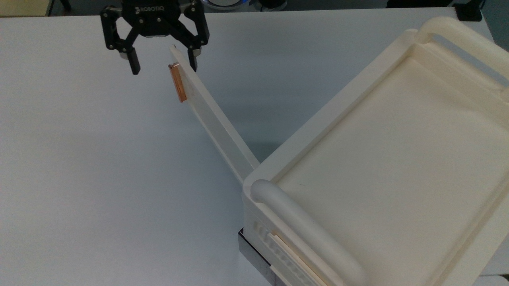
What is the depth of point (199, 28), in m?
0.512
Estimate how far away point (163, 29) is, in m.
0.515
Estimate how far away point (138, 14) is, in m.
0.502
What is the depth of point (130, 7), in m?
0.496
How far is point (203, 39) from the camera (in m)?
0.523
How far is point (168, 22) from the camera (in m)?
0.506
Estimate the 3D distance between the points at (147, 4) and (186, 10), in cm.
5.7
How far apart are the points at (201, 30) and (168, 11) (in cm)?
5.1
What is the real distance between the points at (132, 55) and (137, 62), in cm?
2.2
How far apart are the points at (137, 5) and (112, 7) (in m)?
0.066
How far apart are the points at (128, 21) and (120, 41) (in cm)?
4.2
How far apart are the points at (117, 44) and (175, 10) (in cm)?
11.0
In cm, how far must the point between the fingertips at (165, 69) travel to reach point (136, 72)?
4.5
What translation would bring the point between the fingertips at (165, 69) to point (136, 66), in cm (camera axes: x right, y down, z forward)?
-4.4, -0.3, -0.8
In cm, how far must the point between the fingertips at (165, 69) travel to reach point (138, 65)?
4.5
